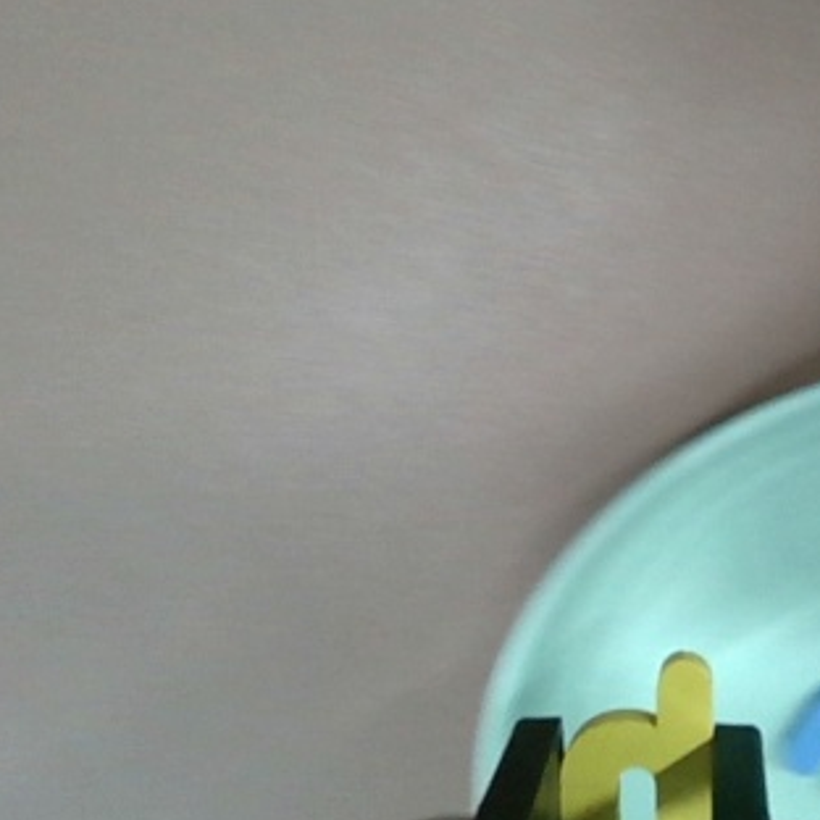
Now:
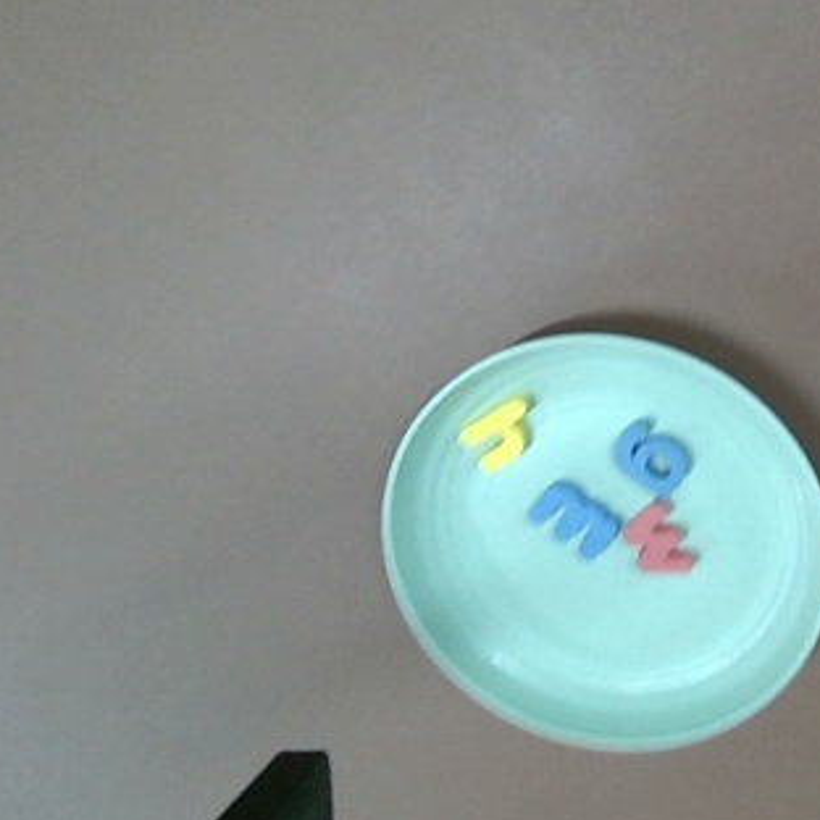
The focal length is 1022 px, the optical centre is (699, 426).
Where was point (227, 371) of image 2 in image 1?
[124, 502]
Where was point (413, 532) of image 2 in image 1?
hidden
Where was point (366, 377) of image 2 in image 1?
[416, 490]
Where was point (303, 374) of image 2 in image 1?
[282, 495]
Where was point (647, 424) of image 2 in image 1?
out of view
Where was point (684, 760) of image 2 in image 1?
out of view
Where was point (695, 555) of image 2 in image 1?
out of view
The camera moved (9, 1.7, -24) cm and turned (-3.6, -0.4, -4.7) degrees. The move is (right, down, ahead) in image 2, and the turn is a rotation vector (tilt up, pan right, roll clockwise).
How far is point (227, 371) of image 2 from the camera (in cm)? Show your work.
Same point in image 1: (124, 502)
Lens distortion: small
Without the rotation = (124, 502) rotated by (3.6, 0.4, 4.7) degrees = (132, 391)
Shift in x = 132 - 227 = -95 px
Pixels from centre = 132 - 699 = -567 px
Depth = (focal length * move right - pixels from centre * move ahead) / shift = (1022 * 9 - (-567) * (-24)) / (-95) = (9198 - 13608) / (-95) = -4410 / (-95) = 46.4 cm
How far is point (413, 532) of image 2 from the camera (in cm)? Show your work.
Same point in image 1: hidden, so can't triangulate
Depth by eye: about 46.0 cm
